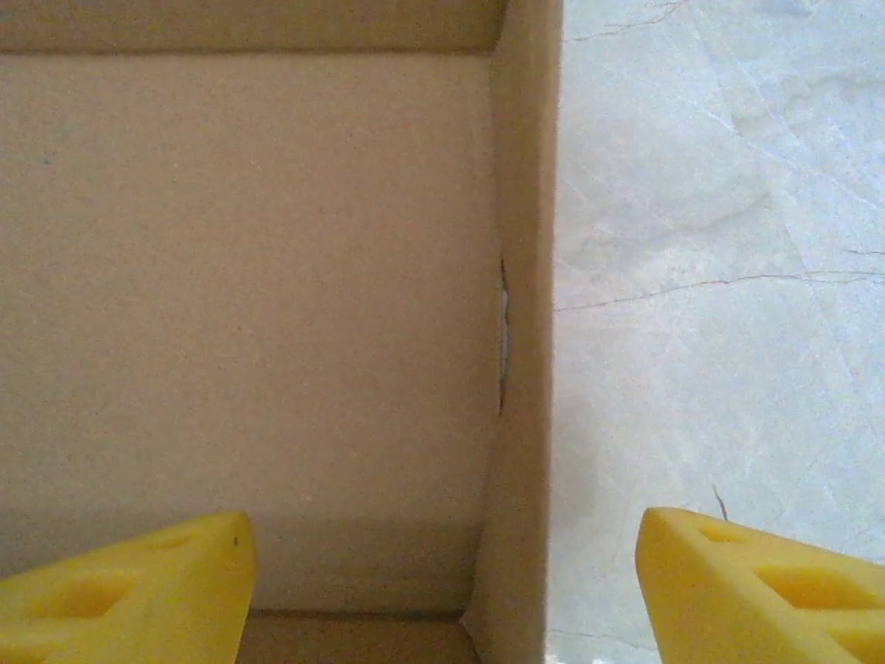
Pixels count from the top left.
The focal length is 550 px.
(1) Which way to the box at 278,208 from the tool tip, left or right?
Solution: left
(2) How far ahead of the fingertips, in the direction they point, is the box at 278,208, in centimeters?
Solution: About 8.8 cm.
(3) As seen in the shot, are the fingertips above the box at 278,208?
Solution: No.
